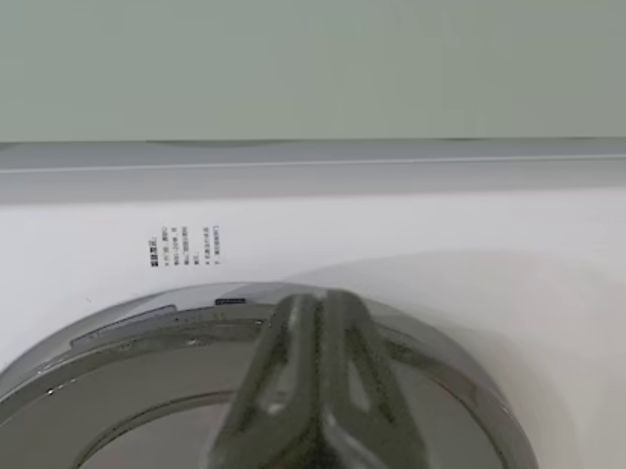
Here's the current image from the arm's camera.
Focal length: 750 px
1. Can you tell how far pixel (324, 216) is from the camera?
Approximately 51.6 centimetres.
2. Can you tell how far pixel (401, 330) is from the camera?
Approximately 54.5 centimetres.
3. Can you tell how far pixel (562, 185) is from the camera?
Approximately 53.4 centimetres.
